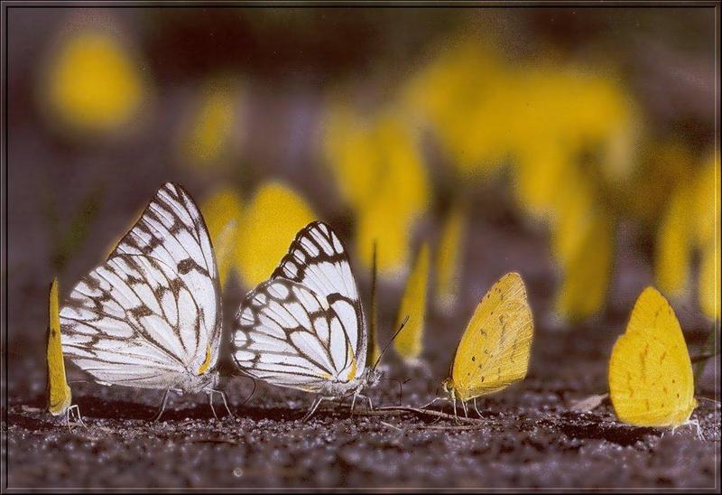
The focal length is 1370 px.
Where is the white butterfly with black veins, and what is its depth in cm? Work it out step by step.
Pixel: (151, 305)
Edge pixels: (129, 385), (183, 190)
Size in pixels = √((183 - 129)² + (385 - 190)²) = 202 px
Actual size ≈ 3.2 cm
Depth = focal length × actual size / size in pixels = 1370 × 3.2 / 202 = 21.7 cm
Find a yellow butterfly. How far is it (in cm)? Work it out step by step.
Pixel: (58, 363)
Edge pixels: (52, 280), (69, 426)
Size in pixels = √((69 - 52)² + (426 - 280)²) = 147 px
Actual size ≈ 2.1 cm
Depth = focal length × actual size / size in pixels = 1370 × 2.1 / 147 = 19.6 cm
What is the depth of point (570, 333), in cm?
30.0
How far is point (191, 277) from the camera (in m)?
0.219
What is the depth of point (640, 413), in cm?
19.5
